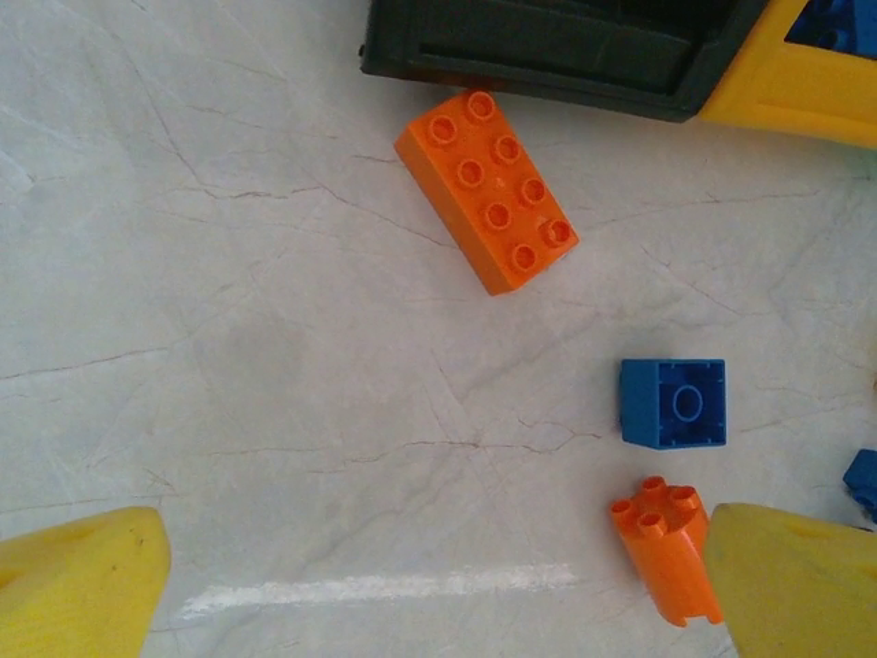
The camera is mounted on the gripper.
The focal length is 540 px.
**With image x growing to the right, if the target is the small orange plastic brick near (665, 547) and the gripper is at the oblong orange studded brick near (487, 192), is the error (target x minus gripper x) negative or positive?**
positive

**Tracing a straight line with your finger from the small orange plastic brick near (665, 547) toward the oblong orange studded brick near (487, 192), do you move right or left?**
left

